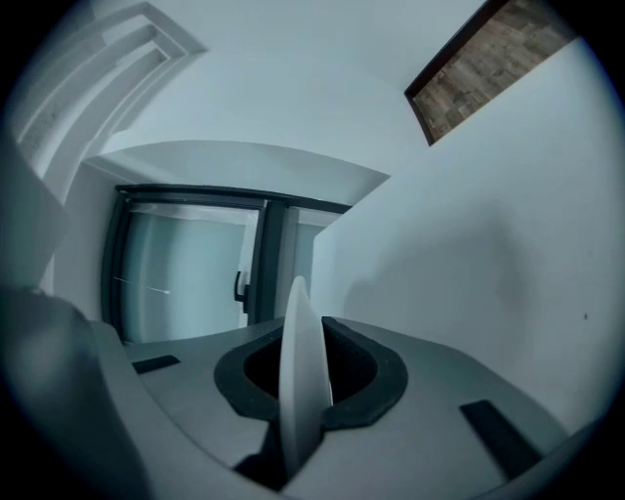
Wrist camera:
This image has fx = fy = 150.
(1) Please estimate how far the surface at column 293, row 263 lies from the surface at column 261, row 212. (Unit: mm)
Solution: I get 257 mm.
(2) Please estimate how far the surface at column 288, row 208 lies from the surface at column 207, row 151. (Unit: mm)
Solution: I get 389 mm.
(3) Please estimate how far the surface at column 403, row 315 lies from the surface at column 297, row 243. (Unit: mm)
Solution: I get 580 mm.
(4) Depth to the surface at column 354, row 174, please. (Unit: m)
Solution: That's 0.431 m.
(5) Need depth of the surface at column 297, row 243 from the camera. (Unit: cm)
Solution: It's 66.7 cm away.
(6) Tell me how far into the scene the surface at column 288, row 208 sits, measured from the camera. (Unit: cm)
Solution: 65.0 cm or so.
